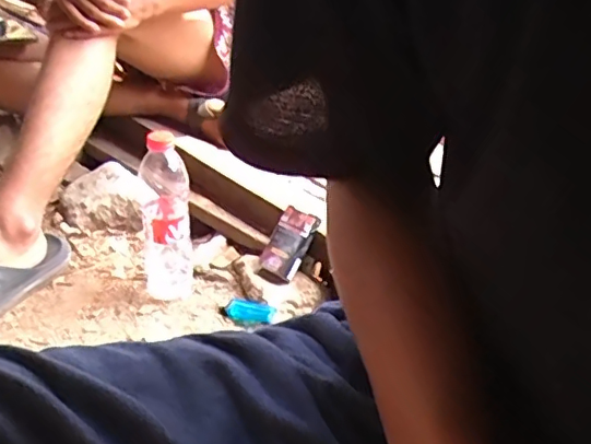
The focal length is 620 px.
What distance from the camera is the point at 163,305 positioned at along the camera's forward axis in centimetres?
82.3

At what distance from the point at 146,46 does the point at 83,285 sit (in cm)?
39.8

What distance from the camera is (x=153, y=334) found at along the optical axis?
0.77 meters

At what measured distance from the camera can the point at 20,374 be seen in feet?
1.02

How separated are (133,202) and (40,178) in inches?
7.06

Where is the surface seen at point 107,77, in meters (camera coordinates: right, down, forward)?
(-0.274, -0.211, 0.887)

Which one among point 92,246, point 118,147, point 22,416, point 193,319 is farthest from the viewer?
point 118,147

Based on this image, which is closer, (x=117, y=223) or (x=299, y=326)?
(x=299, y=326)

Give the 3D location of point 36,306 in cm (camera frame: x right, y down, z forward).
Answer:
(-34.4, 11.2, 80.3)

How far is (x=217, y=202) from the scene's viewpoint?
3.152 feet

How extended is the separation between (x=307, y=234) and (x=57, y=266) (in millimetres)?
350

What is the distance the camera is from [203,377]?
1.093 feet

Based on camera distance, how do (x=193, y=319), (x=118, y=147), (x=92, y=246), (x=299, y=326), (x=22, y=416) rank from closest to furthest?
(x=22, y=416)
(x=299, y=326)
(x=193, y=319)
(x=92, y=246)
(x=118, y=147)

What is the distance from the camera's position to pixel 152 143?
725 mm

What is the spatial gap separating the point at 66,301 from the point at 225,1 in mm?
583

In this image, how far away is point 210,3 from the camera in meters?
1.04

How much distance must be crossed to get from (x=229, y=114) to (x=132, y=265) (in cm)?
64.9

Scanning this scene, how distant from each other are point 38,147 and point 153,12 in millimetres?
293

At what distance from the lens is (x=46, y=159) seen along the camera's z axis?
79.9 cm

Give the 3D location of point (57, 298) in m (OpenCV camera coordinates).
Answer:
(-0.326, 0.104, 0.829)

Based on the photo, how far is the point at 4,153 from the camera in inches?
42.12

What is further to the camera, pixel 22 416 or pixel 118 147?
pixel 118 147
